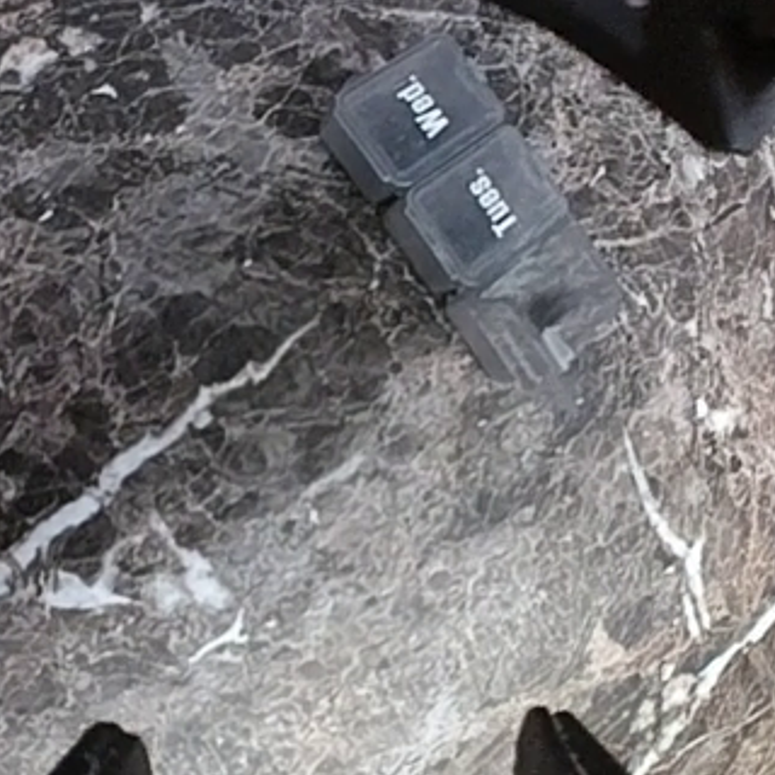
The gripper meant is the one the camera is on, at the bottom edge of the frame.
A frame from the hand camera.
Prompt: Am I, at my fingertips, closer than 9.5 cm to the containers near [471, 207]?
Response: No.

